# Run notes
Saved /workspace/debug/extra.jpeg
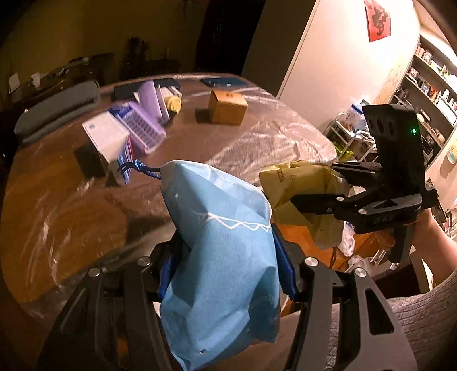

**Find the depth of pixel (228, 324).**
approximately 6.2 cm

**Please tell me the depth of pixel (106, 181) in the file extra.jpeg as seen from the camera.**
approximately 19.0 cm

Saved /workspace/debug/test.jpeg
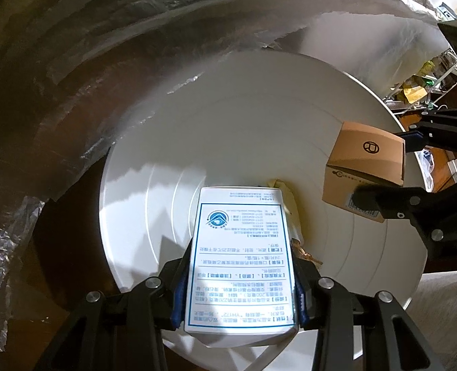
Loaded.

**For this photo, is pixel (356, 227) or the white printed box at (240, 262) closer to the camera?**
the white printed box at (240, 262)

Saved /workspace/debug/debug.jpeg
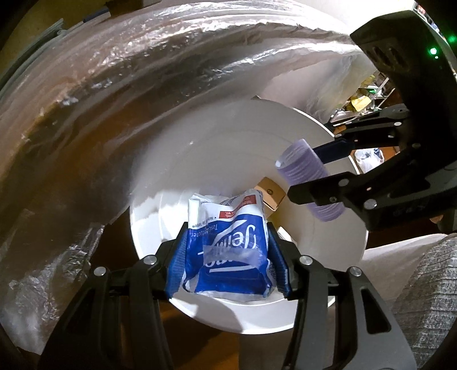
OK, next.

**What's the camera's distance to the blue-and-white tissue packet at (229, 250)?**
approximately 8.5 cm

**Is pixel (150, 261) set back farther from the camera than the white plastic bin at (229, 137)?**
no

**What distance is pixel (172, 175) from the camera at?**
approximately 19.5 cm

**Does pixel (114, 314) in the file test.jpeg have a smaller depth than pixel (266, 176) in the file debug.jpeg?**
yes

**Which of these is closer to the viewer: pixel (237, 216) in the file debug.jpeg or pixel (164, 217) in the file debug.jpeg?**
pixel (237, 216) in the file debug.jpeg

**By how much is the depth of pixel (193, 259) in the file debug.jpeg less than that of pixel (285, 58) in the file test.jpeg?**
5.9 cm

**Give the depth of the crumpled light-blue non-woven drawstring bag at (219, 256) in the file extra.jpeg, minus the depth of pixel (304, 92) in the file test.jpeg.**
-10.3 cm

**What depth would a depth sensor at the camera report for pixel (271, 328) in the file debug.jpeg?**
approximately 10.7 cm

